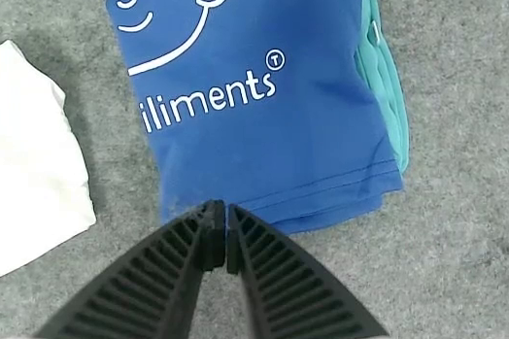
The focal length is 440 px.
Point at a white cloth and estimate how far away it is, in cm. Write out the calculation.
Location: (11, 176)
Endpoints: (15, 45), (15, 268)
Size in the image = 268 - 45 = 223 px
Physical size ≈ 14.2 cm
Depth = focal length × physical size / size in the image = 440 × 14.2 / 223 = 28.0 cm
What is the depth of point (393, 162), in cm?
25.9
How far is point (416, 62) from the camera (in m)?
0.313
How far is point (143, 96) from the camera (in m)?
0.253
